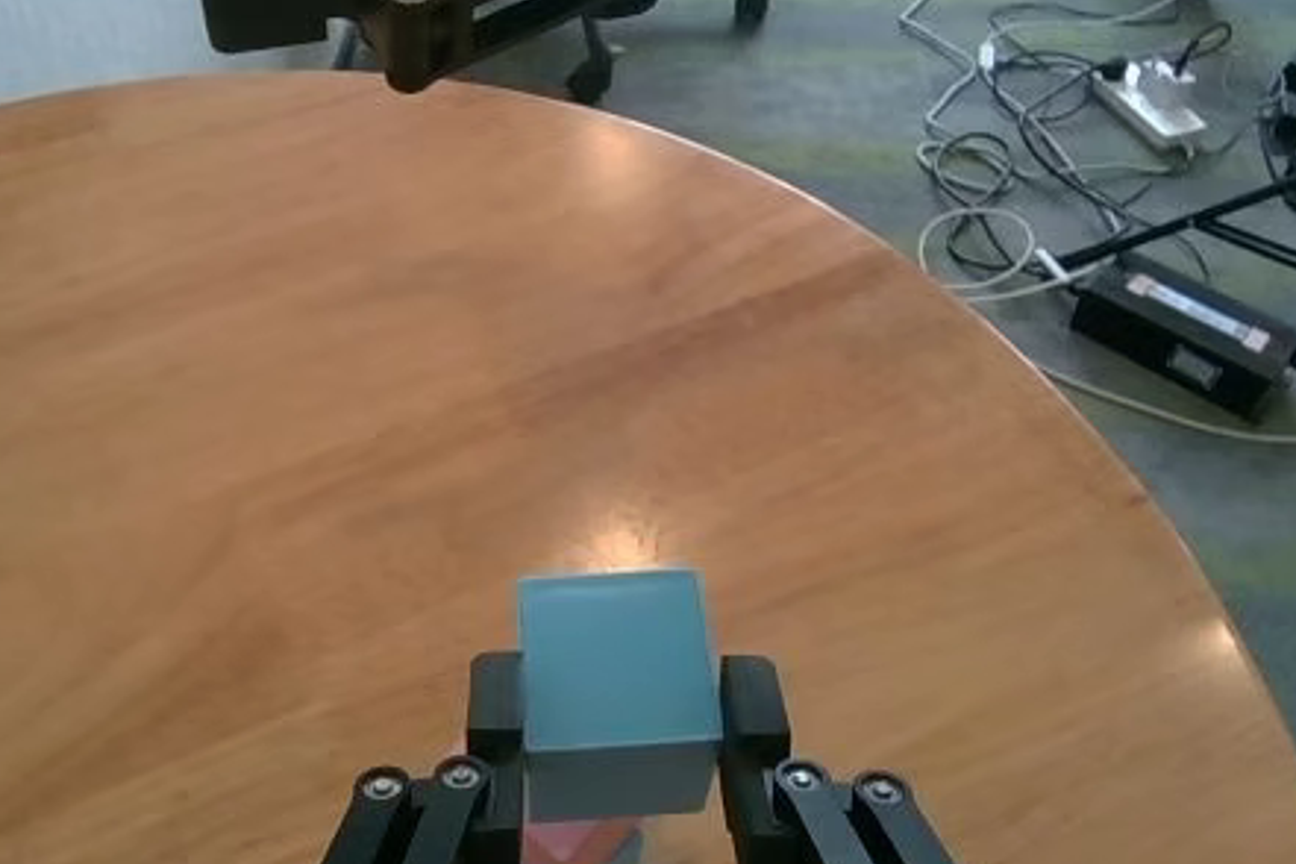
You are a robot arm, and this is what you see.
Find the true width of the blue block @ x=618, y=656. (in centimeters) 2.8 cm.
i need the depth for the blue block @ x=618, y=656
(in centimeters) 17.8 cm.
